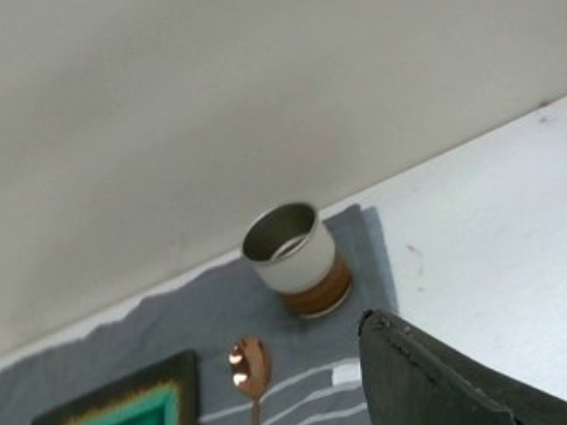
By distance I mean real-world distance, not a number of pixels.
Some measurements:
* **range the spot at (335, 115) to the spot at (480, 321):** 10.0 inches
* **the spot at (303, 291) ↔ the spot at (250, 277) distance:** 3.9 inches
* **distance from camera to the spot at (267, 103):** 26.3 inches
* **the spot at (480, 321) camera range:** 20.8 inches
